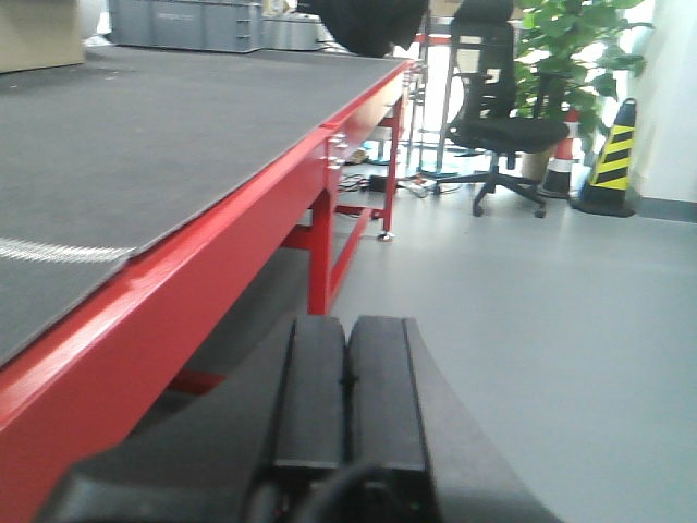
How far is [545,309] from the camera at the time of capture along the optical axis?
2.074m

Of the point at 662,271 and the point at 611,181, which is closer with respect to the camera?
the point at 662,271

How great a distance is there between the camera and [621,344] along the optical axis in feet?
6.107

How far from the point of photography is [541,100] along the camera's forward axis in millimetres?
3222

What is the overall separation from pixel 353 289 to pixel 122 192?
1696 mm

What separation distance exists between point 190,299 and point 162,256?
1.81 inches

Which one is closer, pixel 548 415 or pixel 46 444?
pixel 46 444

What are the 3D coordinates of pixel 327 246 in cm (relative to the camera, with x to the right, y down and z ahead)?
(-2.0, 2.4, 111.1)

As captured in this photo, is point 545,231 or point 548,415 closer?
point 548,415

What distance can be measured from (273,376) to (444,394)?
31mm

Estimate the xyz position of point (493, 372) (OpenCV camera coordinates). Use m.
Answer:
(0.499, 0.435, 1.711)

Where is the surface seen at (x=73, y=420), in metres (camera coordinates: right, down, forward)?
(-0.154, 0.108, 0.315)

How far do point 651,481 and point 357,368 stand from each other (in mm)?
1519

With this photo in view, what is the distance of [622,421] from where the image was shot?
1.501 meters

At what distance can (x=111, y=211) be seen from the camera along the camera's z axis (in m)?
0.518

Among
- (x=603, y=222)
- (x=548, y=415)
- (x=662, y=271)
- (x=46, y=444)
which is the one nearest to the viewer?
(x=46, y=444)

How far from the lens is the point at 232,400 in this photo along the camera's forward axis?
0.088 meters

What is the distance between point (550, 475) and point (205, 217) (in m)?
1.177

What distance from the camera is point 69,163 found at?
672 mm

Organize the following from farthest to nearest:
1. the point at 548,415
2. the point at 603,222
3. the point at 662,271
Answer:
the point at 603,222, the point at 662,271, the point at 548,415

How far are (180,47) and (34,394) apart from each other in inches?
86.53

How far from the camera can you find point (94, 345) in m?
0.322

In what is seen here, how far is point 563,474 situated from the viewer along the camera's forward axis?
4.306 ft
